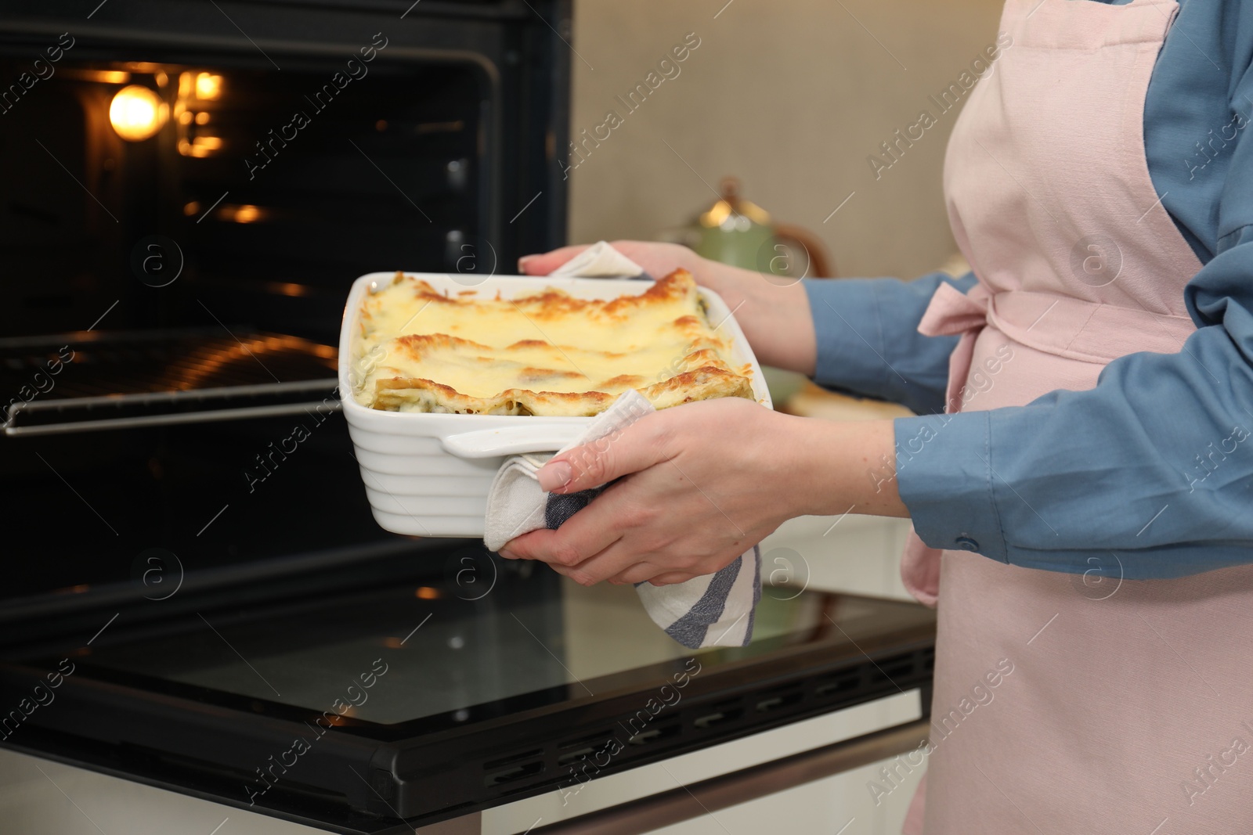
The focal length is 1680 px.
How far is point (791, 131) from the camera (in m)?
2.002
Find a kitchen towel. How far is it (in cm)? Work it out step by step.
Location: (536, 511)
Edge pixels: (555, 271), (702, 646)
Apparent size = √((702 − 555)² + (646 − 271)²) = 403 px
Physical size ≈ 21.6 cm
Depth = focal length × physical size / apparent size = 1680 × 21.6 / 403 = 90.0 cm
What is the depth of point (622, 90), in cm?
177.6
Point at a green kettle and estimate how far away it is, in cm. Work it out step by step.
Location: (758, 254)
Edge pixels: (723, 179), (803, 384)
Apparent size = √((803 − 723)² + (384 − 179)²) = 220 px
Physical size ≈ 22.5 cm
Depth = focal length × physical size / apparent size = 1680 × 22.5 / 220 = 171.8 cm
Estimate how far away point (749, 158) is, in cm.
195.4
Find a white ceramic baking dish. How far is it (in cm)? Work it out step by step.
Location: (470, 446)
Edge pixels: (361, 476), (711, 292)
Apparent size = √((711 − 361)² + (476 − 292)²) = 395 px
Physical size ≈ 20.0 cm
Depth = focal length × physical size / apparent size = 1680 × 20.0 / 395 = 85.1 cm
